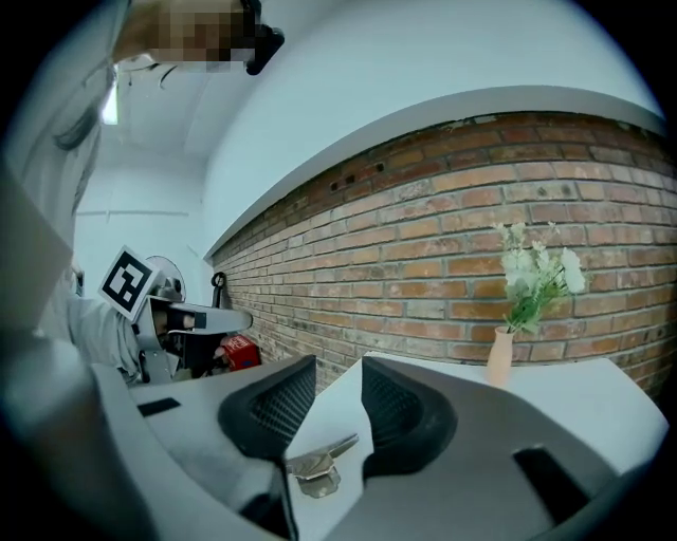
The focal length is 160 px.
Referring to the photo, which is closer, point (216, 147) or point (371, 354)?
point (371, 354)

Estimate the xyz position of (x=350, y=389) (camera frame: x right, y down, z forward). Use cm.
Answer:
(3.0, 28.0, 33.9)

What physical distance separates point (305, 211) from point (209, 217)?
1498 millimetres

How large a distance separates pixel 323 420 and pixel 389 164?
0.696m

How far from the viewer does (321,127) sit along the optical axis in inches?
16.40

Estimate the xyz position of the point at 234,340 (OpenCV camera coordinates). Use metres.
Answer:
(-0.888, 0.571, 1.171)

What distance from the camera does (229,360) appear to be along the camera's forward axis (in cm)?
109.4

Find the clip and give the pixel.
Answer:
(316, 462)

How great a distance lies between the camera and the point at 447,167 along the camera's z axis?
34.1 centimetres

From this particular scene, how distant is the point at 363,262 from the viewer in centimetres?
52.5

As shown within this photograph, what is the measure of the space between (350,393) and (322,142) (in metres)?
0.711

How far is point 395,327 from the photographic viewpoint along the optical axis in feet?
1.536

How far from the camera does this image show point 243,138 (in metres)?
0.841

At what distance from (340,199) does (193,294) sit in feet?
7.773

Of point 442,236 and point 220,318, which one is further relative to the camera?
point 442,236

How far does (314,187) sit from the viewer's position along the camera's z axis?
64.3cm

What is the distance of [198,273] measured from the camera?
1.811m

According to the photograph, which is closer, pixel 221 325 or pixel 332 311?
pixel 221 325
